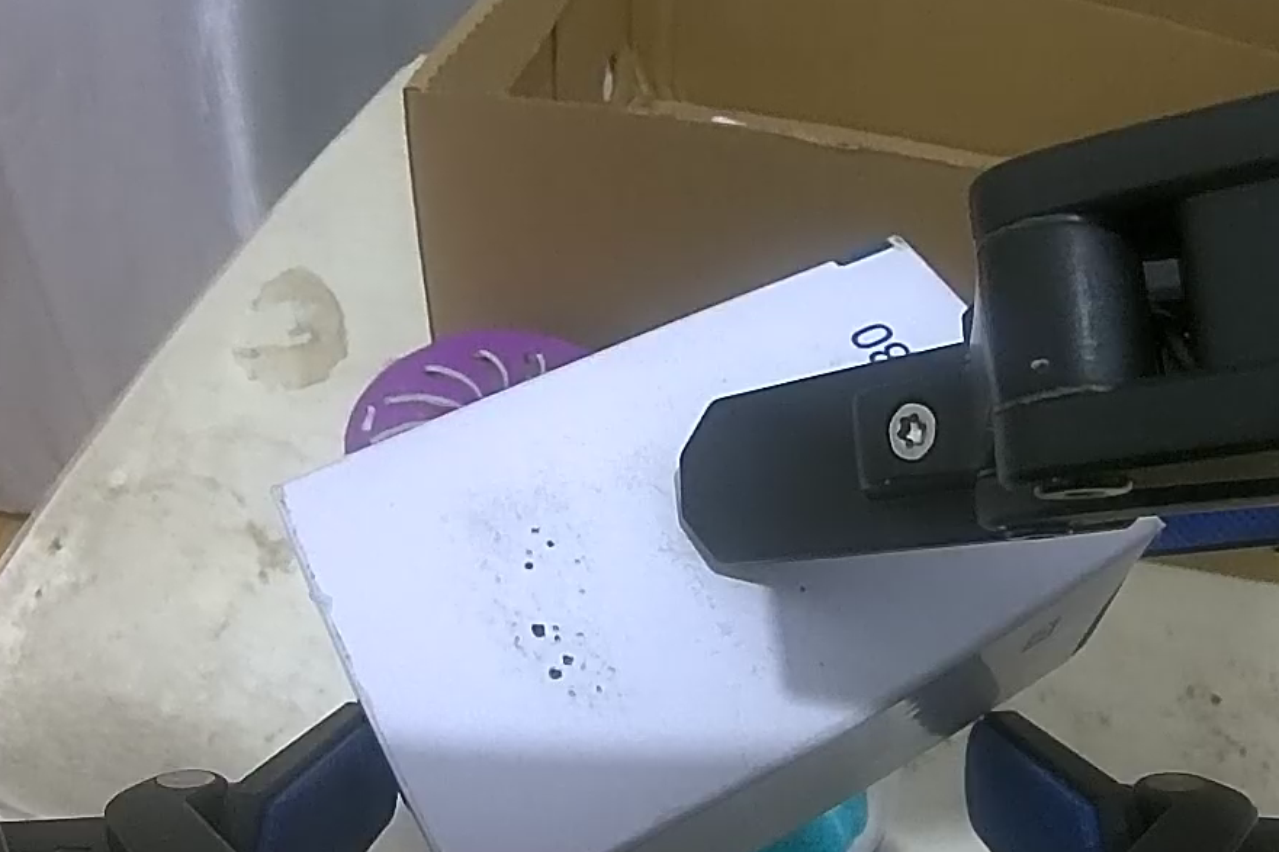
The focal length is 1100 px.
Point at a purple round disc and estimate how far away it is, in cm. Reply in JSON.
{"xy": [443, 373], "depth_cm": 26.0}
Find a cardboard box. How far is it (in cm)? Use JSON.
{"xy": [741, 71], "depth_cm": 43.2}
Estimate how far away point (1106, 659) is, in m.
0.278
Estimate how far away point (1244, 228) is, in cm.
6.4
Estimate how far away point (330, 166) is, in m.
0.414
